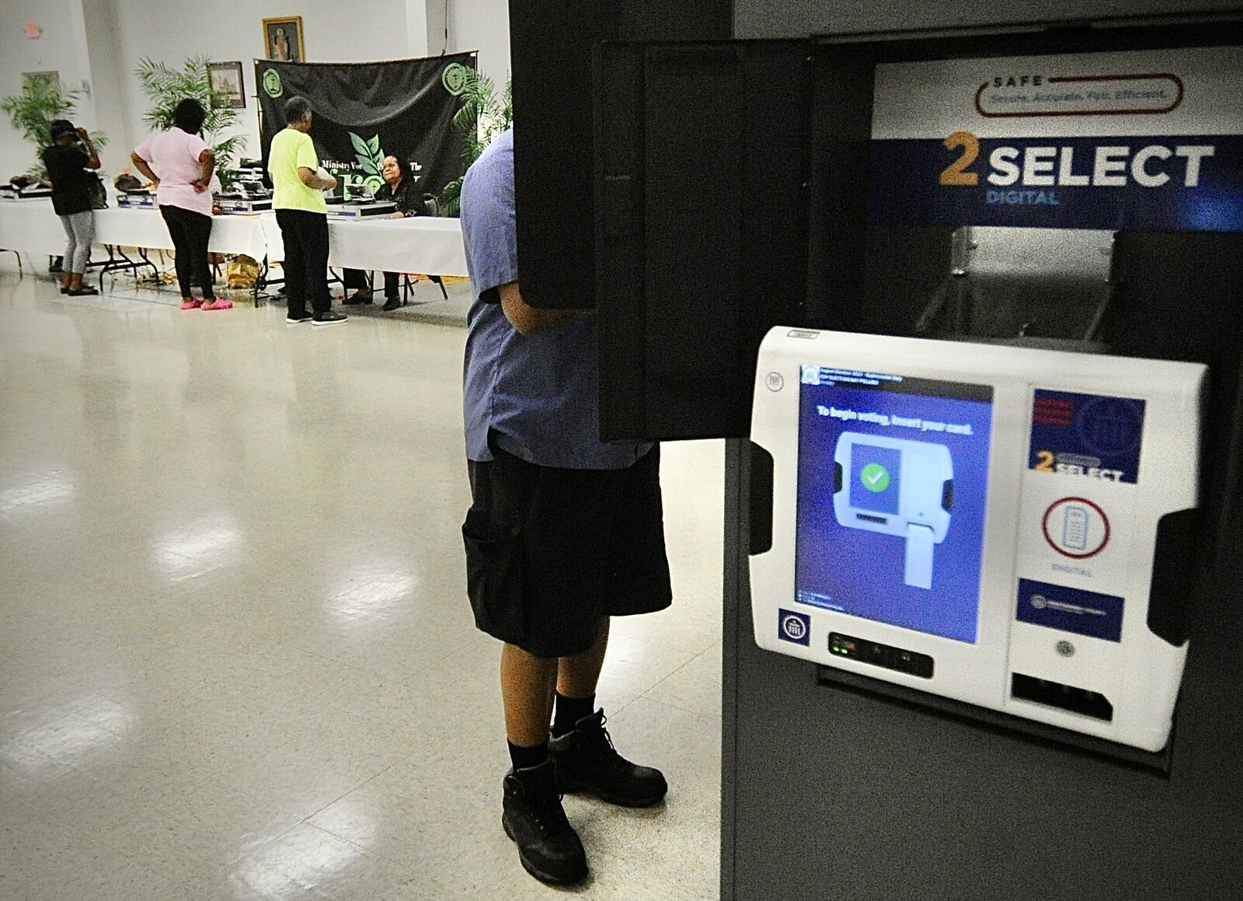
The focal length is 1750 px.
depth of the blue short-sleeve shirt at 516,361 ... 353 cm
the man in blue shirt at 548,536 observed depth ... 359 cm
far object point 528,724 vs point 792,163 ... point 528,724
